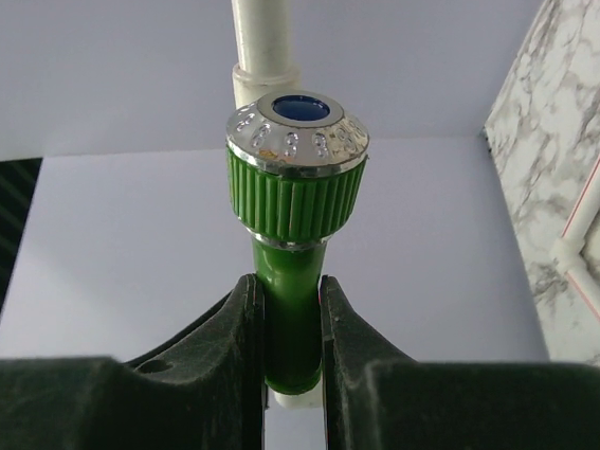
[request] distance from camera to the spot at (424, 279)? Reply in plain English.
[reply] In camera coordinates, the spot at (424, 279) has a depth of 0.74 metres.
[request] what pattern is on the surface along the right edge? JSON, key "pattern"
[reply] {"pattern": "white with grey marble-like veining"}
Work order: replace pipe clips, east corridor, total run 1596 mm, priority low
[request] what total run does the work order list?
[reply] 1596 mm
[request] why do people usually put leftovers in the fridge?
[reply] The cold slows bacteria, so the food stays safe to eat for longer.
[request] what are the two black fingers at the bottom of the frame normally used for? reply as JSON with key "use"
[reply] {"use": "gripping and holding objects"}
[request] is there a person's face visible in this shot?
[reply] No, there's no face in view.
